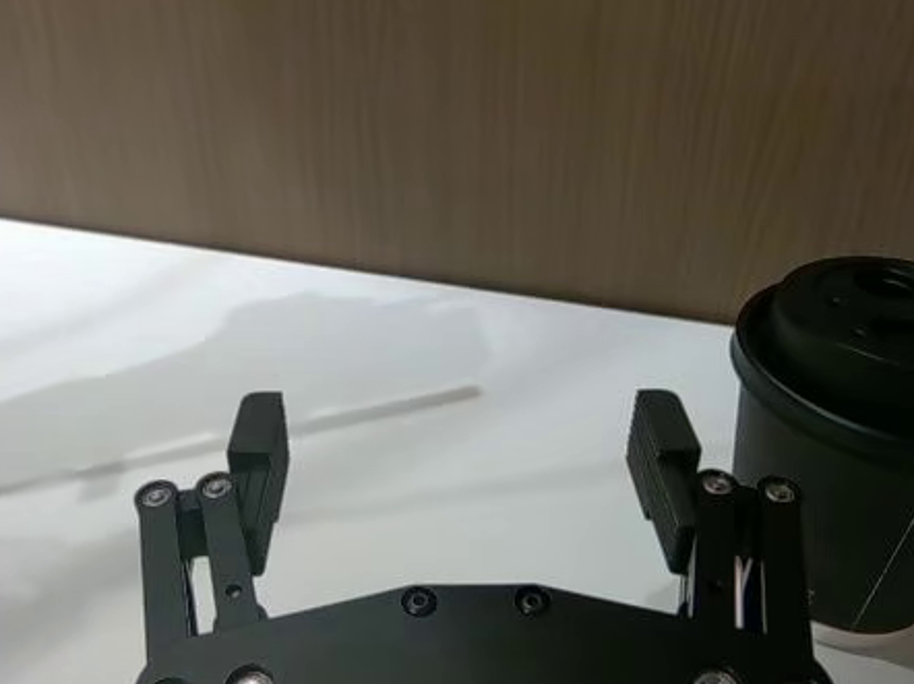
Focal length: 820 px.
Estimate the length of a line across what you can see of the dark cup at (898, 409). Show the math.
Actual size ≈ 11.1 cm
Endpoints: (898, 261), (898, 629)
Apparent size = 629 - 261 = 368 px
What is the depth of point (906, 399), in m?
0.199
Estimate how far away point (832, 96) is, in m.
0.346
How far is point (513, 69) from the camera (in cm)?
38.5
